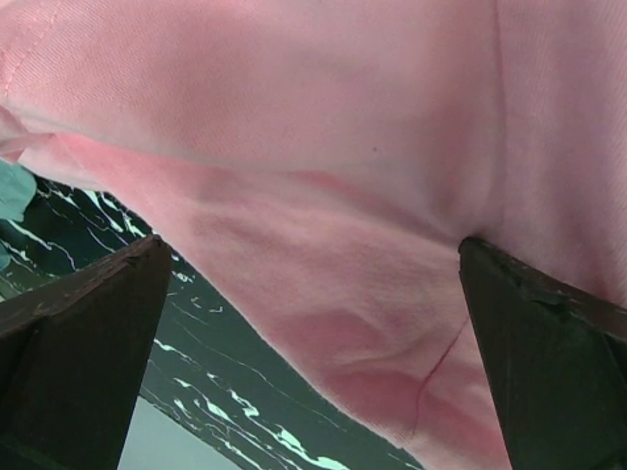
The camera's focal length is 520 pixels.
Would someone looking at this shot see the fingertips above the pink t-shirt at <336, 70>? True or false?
false

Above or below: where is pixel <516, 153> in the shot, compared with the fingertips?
above

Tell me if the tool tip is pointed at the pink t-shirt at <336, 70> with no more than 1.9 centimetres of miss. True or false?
false

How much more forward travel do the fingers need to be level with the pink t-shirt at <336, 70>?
2.2 centimetres

